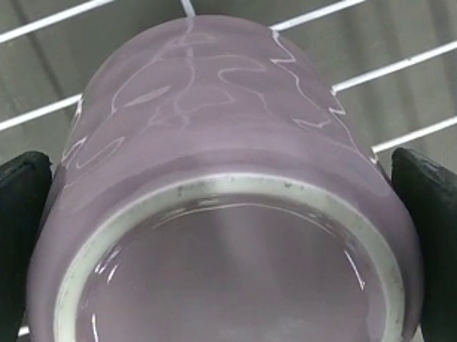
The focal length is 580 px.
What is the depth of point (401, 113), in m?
0.25
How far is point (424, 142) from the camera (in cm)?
25.3
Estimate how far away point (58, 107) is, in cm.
23.4
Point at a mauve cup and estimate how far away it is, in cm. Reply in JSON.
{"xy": [225, 274], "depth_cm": 11.1}
